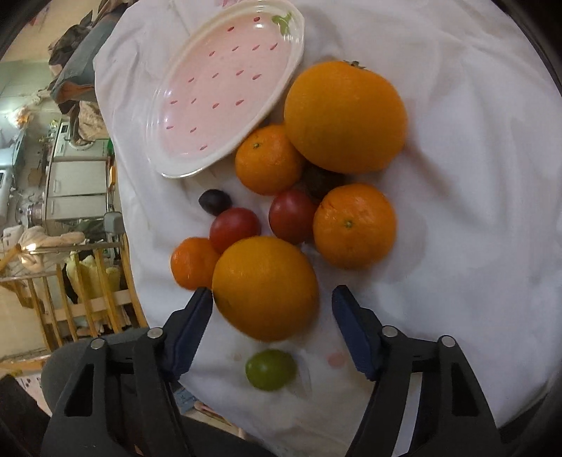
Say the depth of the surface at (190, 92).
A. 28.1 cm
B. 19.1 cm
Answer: B
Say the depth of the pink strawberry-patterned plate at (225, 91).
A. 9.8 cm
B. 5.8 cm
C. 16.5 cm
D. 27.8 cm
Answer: C
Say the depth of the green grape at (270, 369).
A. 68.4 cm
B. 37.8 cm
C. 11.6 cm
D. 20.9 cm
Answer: C
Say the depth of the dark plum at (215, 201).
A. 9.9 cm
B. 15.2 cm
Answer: B
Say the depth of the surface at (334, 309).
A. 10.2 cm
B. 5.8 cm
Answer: A
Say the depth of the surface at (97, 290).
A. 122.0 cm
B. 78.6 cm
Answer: A
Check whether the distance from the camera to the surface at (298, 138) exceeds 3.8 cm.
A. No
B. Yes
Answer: B
